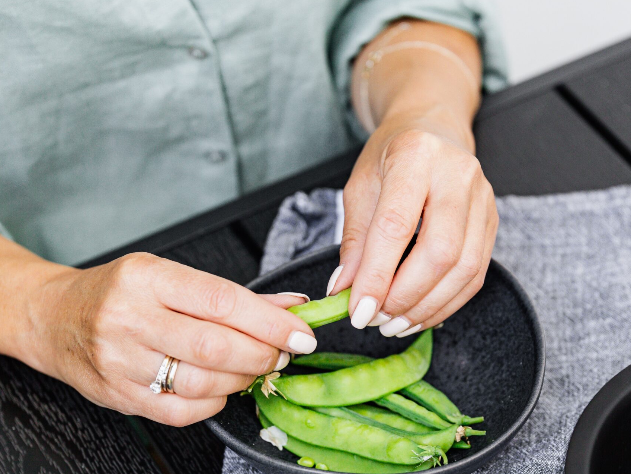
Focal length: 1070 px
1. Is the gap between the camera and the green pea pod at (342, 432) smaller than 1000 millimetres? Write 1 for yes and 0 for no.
1
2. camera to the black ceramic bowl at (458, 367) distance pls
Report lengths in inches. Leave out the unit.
23.0
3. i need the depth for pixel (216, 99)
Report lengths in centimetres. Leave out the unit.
74.9
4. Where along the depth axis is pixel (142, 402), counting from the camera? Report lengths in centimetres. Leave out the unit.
51.9
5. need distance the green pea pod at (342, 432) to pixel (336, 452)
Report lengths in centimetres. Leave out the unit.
1.4
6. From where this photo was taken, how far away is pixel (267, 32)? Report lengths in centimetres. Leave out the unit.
73.0
